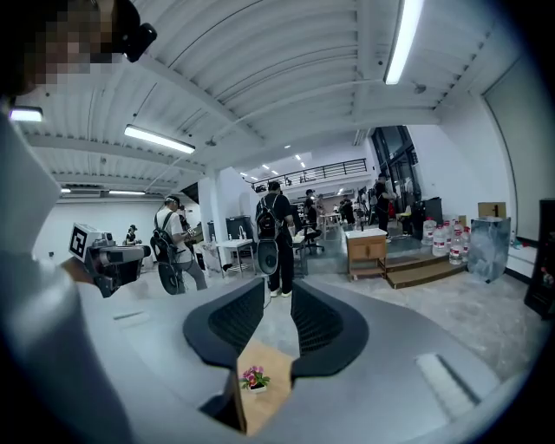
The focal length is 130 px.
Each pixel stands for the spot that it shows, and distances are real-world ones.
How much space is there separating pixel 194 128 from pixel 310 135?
216.7 cm

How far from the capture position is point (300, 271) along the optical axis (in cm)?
250.2

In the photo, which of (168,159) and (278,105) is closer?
(278,105)

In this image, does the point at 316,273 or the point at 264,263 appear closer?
the point at 264,263

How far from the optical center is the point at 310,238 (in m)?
2.829

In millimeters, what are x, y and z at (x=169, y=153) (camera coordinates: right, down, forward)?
(-2454, -1473, 2299)

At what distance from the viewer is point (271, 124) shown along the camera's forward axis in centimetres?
214.9

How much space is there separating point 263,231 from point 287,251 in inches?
16.96

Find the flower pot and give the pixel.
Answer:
[254,378]

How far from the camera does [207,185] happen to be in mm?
3670

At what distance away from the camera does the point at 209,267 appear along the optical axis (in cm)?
299.2

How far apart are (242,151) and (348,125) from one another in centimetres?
231.8

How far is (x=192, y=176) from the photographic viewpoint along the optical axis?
365.6cm

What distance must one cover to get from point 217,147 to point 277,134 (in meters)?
1.396

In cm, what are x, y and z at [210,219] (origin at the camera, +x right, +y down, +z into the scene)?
(-206.2, 4.4, 377.4)

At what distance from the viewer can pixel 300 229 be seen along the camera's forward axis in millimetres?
2950

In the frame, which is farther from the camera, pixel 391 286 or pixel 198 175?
pixel 198 175

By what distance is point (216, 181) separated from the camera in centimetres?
328.5
